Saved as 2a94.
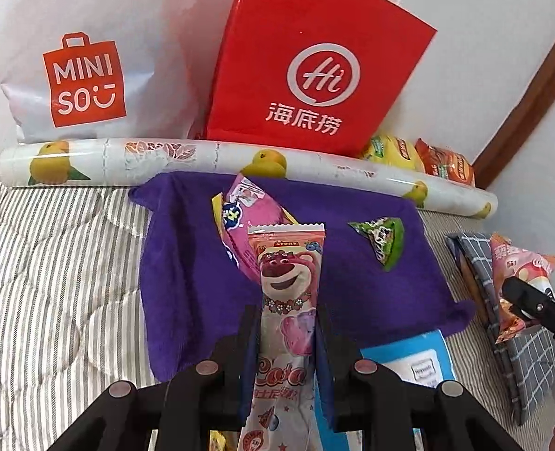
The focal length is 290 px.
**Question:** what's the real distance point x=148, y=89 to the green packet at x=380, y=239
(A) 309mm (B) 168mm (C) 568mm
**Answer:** A

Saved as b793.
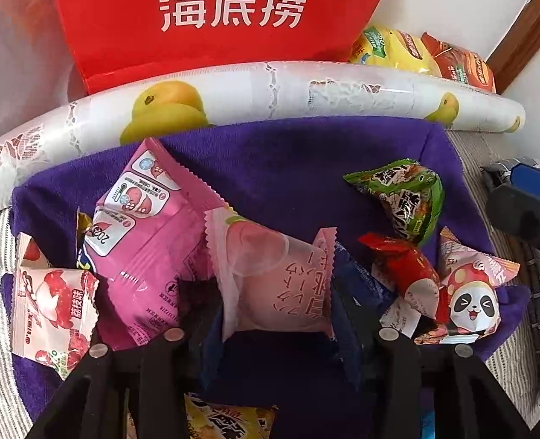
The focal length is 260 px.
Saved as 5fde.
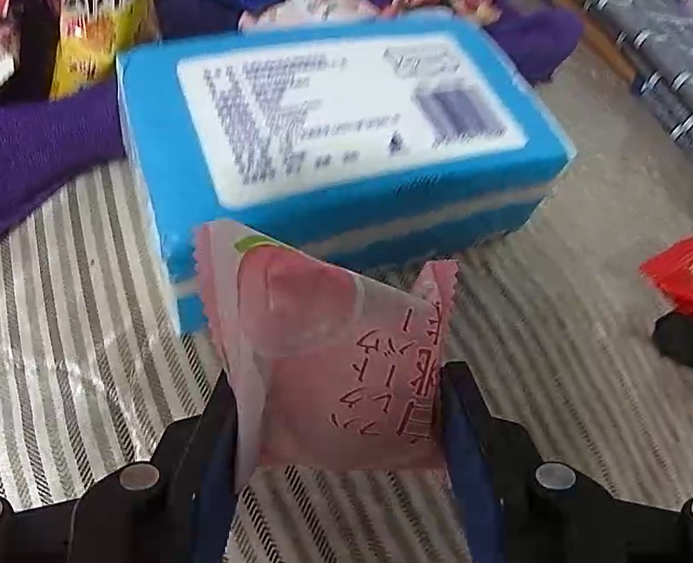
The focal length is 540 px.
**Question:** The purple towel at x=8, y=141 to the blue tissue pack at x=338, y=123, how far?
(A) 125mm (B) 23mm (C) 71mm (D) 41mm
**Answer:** A

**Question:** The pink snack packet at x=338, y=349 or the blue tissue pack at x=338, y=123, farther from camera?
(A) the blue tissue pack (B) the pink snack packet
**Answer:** A

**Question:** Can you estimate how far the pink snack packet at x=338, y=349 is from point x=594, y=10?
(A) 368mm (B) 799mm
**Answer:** A

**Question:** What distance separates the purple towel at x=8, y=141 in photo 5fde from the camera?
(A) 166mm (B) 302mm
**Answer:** A

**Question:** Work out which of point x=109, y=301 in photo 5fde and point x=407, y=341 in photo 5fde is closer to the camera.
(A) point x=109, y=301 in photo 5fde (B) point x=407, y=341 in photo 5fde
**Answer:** B

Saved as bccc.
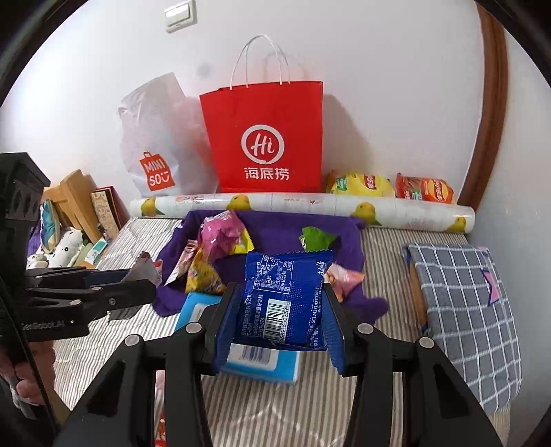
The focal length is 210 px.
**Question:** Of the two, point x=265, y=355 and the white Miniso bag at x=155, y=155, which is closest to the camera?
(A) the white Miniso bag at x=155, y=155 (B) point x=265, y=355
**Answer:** B

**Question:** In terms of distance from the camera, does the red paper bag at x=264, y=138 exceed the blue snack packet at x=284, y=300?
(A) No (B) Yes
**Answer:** B

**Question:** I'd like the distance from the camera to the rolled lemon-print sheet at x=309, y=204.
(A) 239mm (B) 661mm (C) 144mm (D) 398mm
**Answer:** D

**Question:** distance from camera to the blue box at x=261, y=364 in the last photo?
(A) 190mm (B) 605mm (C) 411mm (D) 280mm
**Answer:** A

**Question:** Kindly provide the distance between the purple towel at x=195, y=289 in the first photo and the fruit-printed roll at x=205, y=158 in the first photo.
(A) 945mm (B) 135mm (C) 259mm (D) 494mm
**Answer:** B

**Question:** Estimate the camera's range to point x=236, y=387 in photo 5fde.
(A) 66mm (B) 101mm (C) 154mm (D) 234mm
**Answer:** B

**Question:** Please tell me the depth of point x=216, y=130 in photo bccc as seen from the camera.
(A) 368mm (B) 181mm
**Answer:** A

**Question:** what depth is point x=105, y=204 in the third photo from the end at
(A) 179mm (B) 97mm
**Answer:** B

